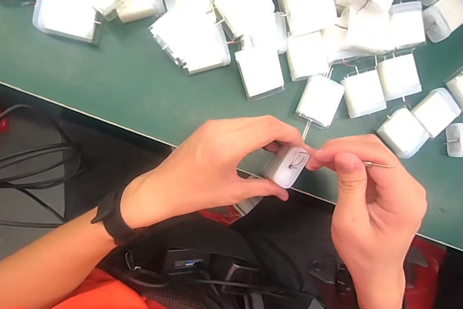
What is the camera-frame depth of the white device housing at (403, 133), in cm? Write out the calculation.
Edges: (387, 115), (418, 150)
Physical size parallel to the image plane ≈ 5.6 cm
Size in pixels = √((418 − 387)² + (150 − 115)²) = 47 px
Focal length ≈ 240 px
Depth = focal length × physical size / size in pixels = 240 × 5.6 / 47 = 28.6 cm
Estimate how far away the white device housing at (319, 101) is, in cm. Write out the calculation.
Edges: (328, 78), (311, 121)
Physical size parallel to the image plane ≈ 5.4 cm
Size in pixels = √((328 − 311)² + (121 − 78)²) = 46 px
Depth = focal length × physical size / size in pixels = 240 × 5.4 / 46 = 28.2 cm
